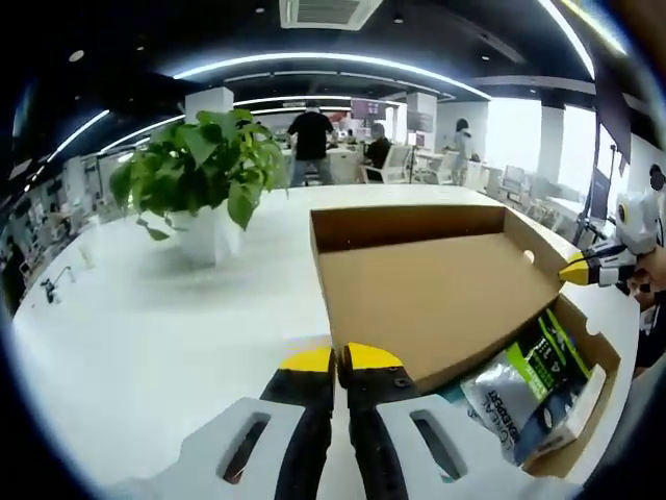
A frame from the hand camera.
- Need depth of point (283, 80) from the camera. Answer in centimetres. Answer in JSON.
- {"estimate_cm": 420.0}
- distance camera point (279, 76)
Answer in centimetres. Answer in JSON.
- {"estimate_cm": 387.8}
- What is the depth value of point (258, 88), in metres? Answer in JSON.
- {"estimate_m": 4.369}
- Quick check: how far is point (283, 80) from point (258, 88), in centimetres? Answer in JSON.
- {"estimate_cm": 75.3}
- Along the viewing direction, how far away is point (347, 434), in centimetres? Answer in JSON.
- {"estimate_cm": 15.1}
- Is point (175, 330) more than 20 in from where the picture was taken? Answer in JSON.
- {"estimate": false}
